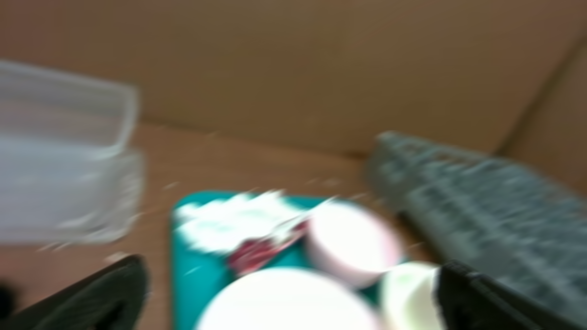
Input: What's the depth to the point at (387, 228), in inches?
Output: Around 19.9 inches.
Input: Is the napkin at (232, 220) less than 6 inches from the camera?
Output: Nope.
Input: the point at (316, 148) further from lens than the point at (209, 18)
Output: Yep.
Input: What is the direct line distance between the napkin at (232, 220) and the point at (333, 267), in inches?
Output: Around 4.9 inches.
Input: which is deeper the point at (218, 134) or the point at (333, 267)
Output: The point at (218, 134).
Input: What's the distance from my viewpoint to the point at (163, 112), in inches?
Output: Around 22.4 inches.
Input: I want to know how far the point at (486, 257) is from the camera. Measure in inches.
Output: Around 15.4 inches.
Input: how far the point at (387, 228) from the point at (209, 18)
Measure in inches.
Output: Around 18.2 inches.
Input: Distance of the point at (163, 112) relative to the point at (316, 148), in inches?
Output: Around 13.4 inches.
